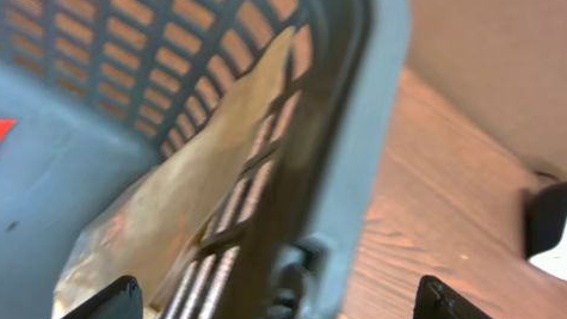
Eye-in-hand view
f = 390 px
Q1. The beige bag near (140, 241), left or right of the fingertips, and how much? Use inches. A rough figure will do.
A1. Looks like 2 inches left.

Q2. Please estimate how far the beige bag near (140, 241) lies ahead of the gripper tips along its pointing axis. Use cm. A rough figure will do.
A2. It's 7 centimeters.

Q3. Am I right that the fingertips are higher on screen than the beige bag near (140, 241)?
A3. No.

